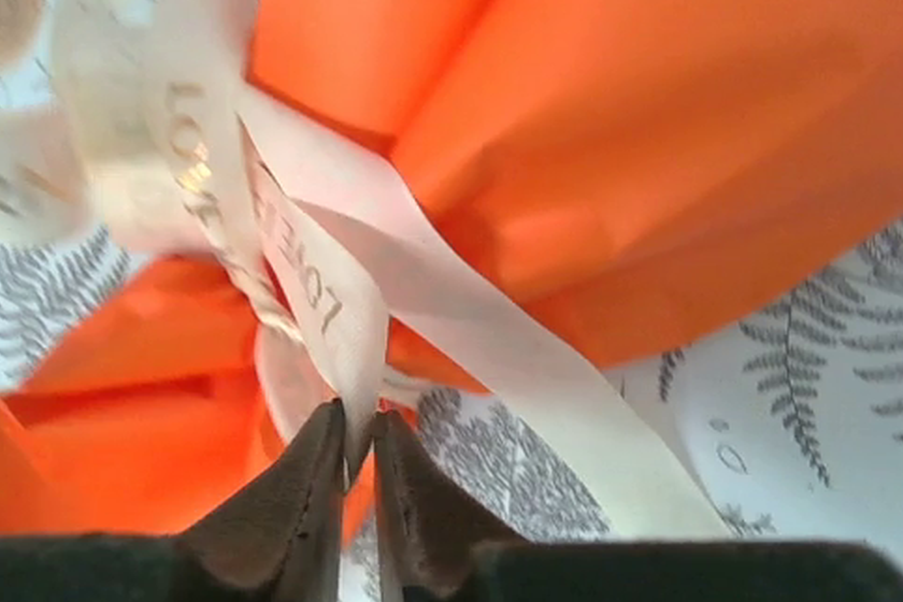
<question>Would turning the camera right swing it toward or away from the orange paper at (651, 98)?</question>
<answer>toward</answer>
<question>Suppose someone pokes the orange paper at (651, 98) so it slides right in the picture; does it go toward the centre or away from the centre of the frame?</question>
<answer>away from the centre</answer>
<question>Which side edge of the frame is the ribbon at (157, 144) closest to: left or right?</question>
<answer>left</answer>
